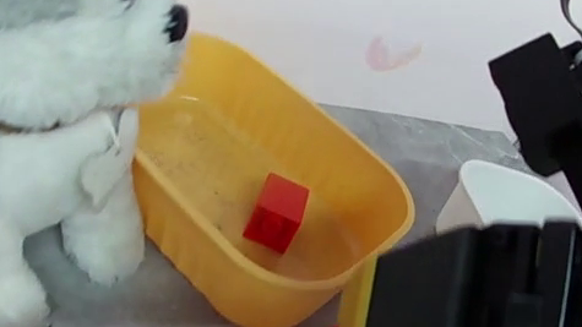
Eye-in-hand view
Turn the image upside down: which of the plush husky or the red lego @ column 279, row 210 would now appear lower?
the plush husky

In a list sorted by increasing x-coordinate, would an object exactly at the image centre come after or before the plush husky?
after

Suppose the image is a map with north at the top. Is the red lego @ column 279, row 210 north of the plush husky?
no

Would `dist(the plush husky) > dist(the red lego @ column 279, row 210)` evaluate to true, with dist measured from the camera?
no

If the plush husky and the red lego @ column 279, row 210 were lined up directly in front of the lens without changing how far each is from it, which would be at least partly hidden, the red lego @ column 279, row 210 or the plush husky?
the red lego

To pan the camera from the plush husky toward the red lego @ column 279, row 210, which way should it turn, right or left?
right

